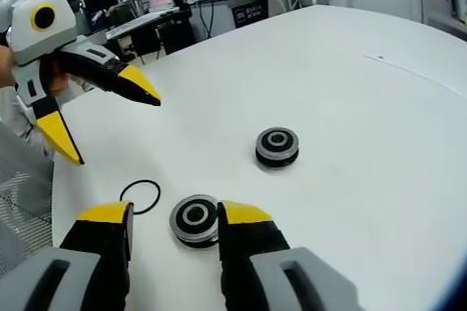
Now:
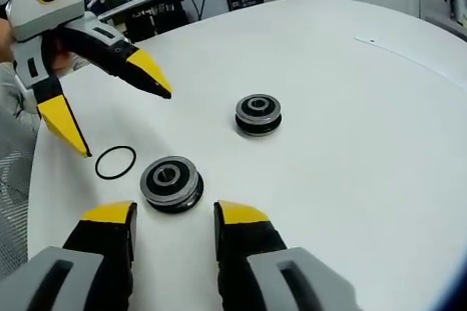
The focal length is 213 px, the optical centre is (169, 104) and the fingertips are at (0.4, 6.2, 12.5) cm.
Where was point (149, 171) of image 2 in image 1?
[178, 209]
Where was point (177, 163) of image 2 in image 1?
[205, 202]
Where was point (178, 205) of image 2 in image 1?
[206, 242]
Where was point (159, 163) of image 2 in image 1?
[187, 201]
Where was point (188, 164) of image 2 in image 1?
[214, 202]
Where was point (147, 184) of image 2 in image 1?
[177, 222]
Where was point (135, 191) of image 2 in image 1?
[163, 226]
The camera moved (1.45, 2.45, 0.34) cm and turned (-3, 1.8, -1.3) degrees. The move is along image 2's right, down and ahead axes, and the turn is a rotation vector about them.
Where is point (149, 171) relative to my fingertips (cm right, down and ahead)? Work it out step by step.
Same point in image 1: (178, 209)
Lens distortion: too large to triangulate
Estimated depth ~ 15.0 cm
Right of the camera ~ -1.4 cm
Down from the camera ~ 5.0 cm
From the fingertips = (right, down, depth) - fingertips = (-1.4, 5.0, 15.0) - (0.4, 6.2, 12.5) = (-1.8, -1.2, 2.5) cm
Between the fingers? no
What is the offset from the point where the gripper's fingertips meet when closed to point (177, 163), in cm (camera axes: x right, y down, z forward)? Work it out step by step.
Same point in image 1: (205, 202)
Lens distortion: too large to triangulate
Estimated depth ~ 14.9 cm
Right of the camera ~ 0.6 cm
Down from the camera ~ 4.3 cm
From the fingertips = (right, down, depth) - fingertips = (0.6, 4.3, 14.9) - (0.4, 6.2, 12.5) = (0.2, -1.9, 2.4) cm
Between the fingers? no
